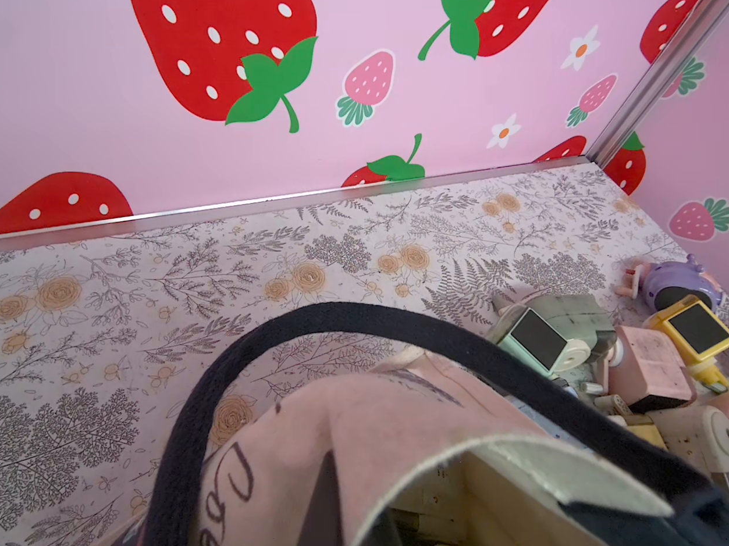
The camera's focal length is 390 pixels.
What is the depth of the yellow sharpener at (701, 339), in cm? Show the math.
True size ≈ 5.5 cm
Edges: (682, 359), (721, 321)
Size in pixels = √((721 − 682)² + (359 − 321)²) = 54 px
Distance = focal length × true size ÷ size in pixels = 390 × 5.5 ÷ 54 = 39.7 cm
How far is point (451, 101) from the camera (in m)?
0.53
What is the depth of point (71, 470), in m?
0.31
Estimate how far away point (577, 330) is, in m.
0.40
